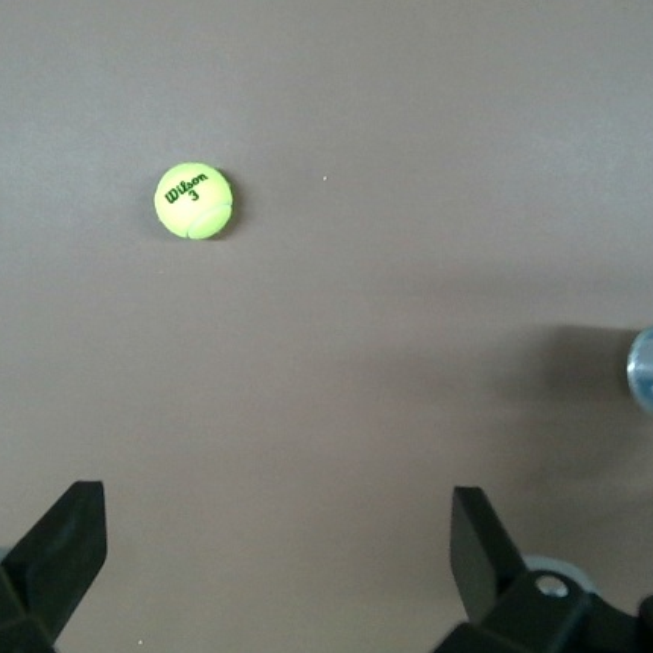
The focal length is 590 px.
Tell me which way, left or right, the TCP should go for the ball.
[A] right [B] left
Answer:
B
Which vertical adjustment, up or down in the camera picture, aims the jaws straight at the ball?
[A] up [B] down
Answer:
A
